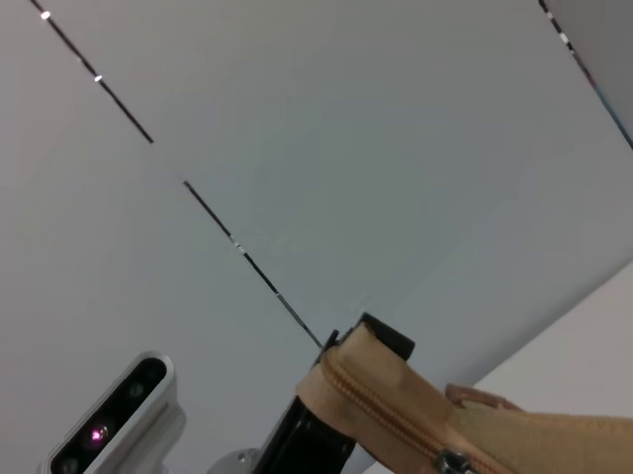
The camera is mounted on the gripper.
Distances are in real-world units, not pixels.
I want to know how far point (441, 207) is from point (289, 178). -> It comes to 169 mm.
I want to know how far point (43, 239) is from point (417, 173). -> It comes to 396 mm.
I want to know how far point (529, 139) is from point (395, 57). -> It comes to 169 mm.
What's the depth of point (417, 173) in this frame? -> I'd say 643 mm.
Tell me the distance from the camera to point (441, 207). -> 652 mm, roughly.
